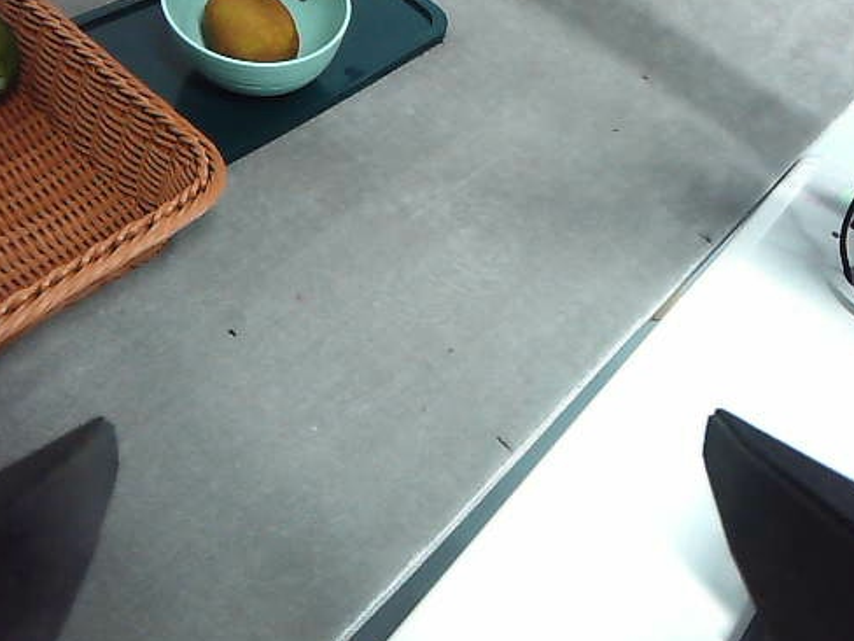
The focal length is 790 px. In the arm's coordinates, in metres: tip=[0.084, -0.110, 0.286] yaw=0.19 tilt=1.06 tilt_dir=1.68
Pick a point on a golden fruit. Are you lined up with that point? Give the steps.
Golden fruit: at (249, 23)
Where the gripper would land, going straight down: below the picture
Offset right in the picture ~ -0.078 m
Offset up in the picture ~ 0.384 m
Picture right, in the arm's axes = (cos(yaw), sin(yaw)) = (cos(0.19), sin(0.19)) = (0.982, 0.189)
Picture up, in the arm's axes = (-sin(yaw), cos(yaw)) = (-0.189, 0.982)
Move = offset right * picture right + offset up * picture up = -0.078 * (0.982, 0.189) + 0.384 * (-0.189, 0.982) = (-0.149, 0.362) m
New position = tip + move = (0.084, -0.110) + (-0.149, 0.362) = (-0.065, 0.252) m
Distance to move = sqrt((-0.149)**2 + 0.362**2) = 0.391 m
Lined up (within 0.02 m)? 0.391 >= 0.02, so no
